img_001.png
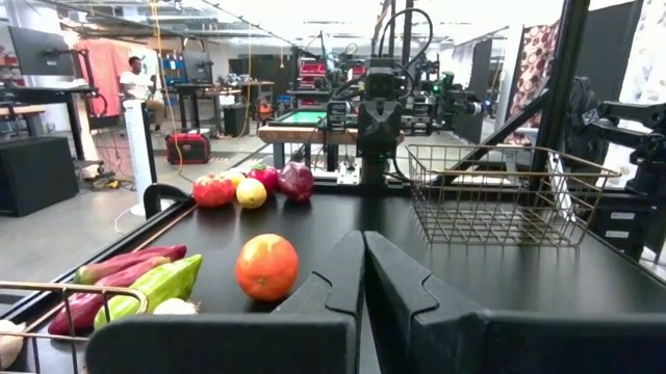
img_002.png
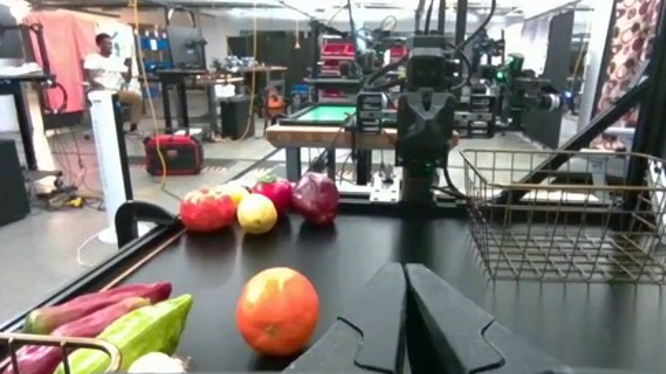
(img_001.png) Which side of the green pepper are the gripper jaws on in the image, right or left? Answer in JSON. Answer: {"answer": "right"}
